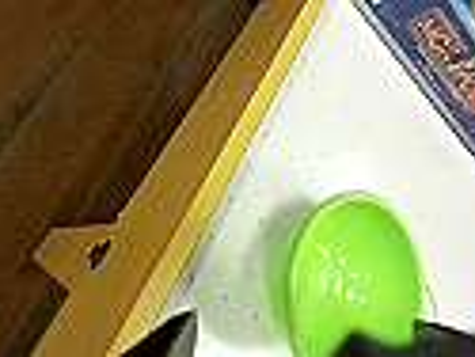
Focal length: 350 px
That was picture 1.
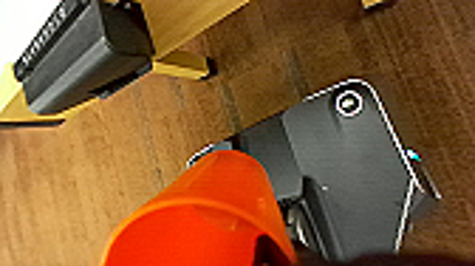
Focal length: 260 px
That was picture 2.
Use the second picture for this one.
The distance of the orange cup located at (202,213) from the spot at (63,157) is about 262.8 cm.
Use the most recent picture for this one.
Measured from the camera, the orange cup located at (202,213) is 15.8 cm away.
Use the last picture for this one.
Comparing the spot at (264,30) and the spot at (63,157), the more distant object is the spot at (63,157).
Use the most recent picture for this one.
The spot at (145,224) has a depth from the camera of 13.4 cm.
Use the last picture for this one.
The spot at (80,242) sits 217.7 cm from the camera.
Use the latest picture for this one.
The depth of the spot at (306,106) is 63.2 cm.
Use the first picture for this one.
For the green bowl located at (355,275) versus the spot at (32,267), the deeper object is the spot at (32,267).
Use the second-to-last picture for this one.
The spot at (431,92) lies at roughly 34.5 cm from the camera.
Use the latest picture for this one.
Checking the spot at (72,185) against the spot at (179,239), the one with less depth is the spot at (179,239).
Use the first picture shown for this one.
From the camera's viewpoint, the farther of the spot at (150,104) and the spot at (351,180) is the spot at (150,104).
